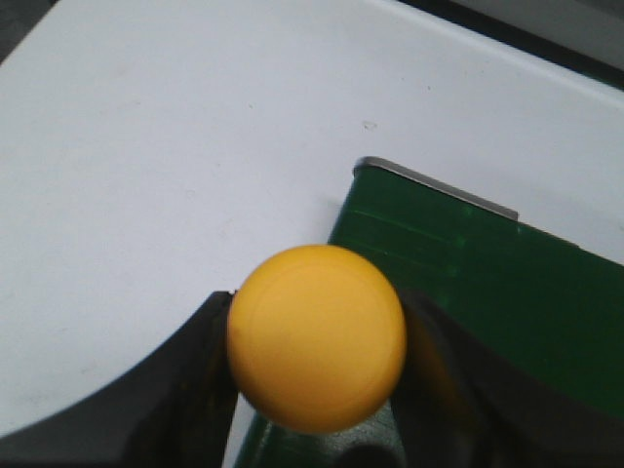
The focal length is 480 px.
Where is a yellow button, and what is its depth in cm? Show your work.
Pixel: (317, 326)
Opposite edges: (316, 246), (316, 432)
Size in pixels = 432 - 246 = 186 px
True size ~ 3.9 cm
Distance from the camera = focal length * true size / size in pixels = 480 * 3.9 / 186 = 10.1 cm
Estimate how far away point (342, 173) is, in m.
0.31
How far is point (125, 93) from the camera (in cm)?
31.3
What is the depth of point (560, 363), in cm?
20.8
